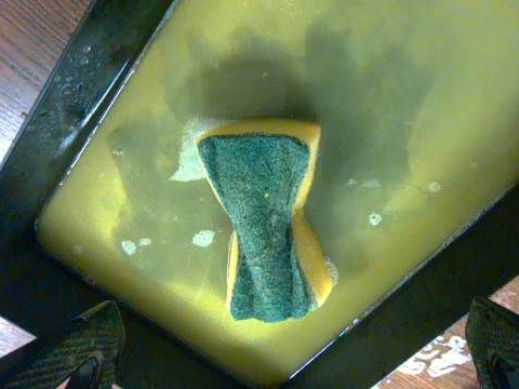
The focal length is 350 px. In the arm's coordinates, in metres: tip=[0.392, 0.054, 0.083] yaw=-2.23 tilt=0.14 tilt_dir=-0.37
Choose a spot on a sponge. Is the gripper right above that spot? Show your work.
Sponge: pixel (258, 152)
Where the gripper would land: (300, 228)
Error right in the picture ≈ -0.017 m
Error up in the picture ≈ 0.035 m
Picture right, in the arm's axes = (cos(yaw), sin(yaw)) = (cos(-2.23), sin(-2.23)) = (-0.612, -0.790)
Picture up, in the arm's axes = (-sin(yaw), cos(yaw)) = (0.790, -0.612)
Move = error right × picture right + error up × picture up = -0.017 × (-0.612, -0.790) + 0.035 × (0.790, -0.612) = (0.038, -0.008) m
New position = tip + move = (0.392, 0.054) + (0.038, -0.008) = (0.430, 0.046) m
Length of the move = √(0.038² + (-0.008)²) = 0.039 m
Lined up (within 0.02 m)? 0.039 ≥ 0.02, so no
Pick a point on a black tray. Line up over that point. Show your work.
Black tray: pixel (18, 282)
Where the gripper would land: (300, 228)
Error right in the picture ≈ -0.140 m
Error up in the picture ≈ -0.034 m
Picture right, in the arm's axes = (cos(yaw), sin(yaw)) = (cos(-2.23), sin(-2.23)) = (-0.612, -0.790)
Picture up, in the arm's axes = (-sin(yaw), cos(yaw)) = (0.790, -0.612)
Move = error right × picture right + error up × picture up = -0.140 × (-0.612, -0.790) + (-0.034) × (0.790, -0.612) = (0.059, 0.131) m
New position = tip + move = (0.392, 0.054) + (0.059, 0.131) = (0.451, 0.185) m
Length of the move = √(0.059² + 0.131²) = 0.144 m
Lined up before the move (within 0.02 m)? 0.144 ≥ 0.02, so no
